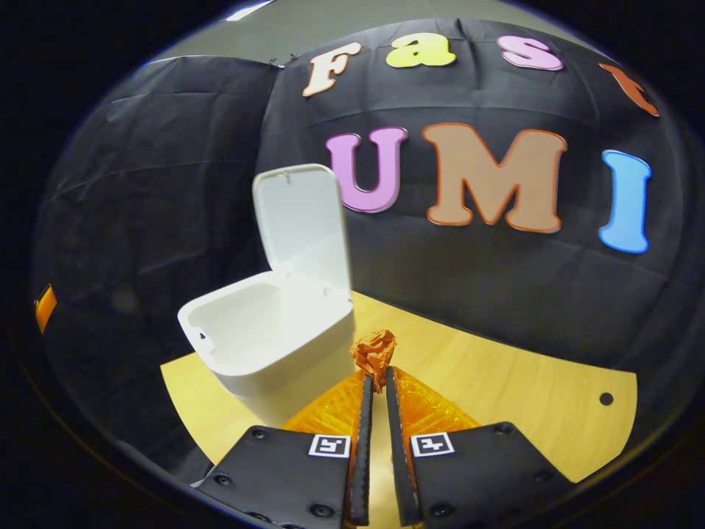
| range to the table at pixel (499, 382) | 40 centimetres |
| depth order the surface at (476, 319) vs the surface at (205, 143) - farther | the surface at (205, 143) |
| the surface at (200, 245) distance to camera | 97 centimetres |
